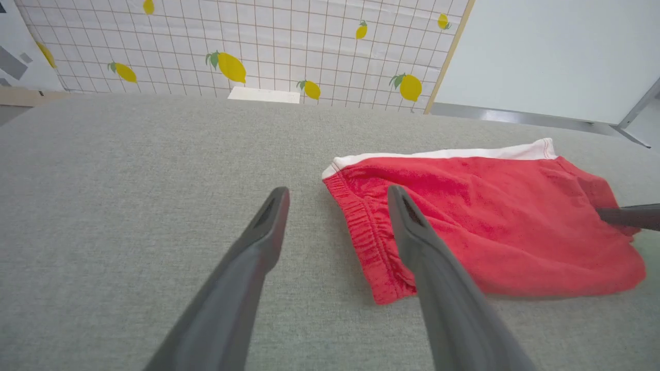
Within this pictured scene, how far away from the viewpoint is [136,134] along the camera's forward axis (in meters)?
0.27

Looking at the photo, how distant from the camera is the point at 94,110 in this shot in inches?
12.16

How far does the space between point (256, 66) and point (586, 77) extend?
1369mm

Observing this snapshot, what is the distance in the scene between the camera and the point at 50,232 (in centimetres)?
17.9

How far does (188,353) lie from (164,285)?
0.462 ft

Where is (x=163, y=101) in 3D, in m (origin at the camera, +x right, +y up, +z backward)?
(-0.216, 0.099, -0.336)

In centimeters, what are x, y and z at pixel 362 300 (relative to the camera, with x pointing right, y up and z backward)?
(2.4, -8.3, -16.7)

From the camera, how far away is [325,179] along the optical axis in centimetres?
21.8

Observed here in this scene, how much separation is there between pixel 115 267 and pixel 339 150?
0.707ft

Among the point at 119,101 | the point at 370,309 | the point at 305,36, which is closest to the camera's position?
the point at 370,309

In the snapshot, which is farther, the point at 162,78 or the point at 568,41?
the point at 568,41

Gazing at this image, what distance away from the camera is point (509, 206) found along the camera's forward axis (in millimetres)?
224

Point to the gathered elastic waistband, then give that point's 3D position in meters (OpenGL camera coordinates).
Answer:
[360,232], at (0.024, -0.039, -0.176)

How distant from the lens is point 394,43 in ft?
2.50

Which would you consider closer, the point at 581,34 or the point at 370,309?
the point at 370,309

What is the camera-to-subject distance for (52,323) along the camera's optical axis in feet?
0.45

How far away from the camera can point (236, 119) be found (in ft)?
1.04
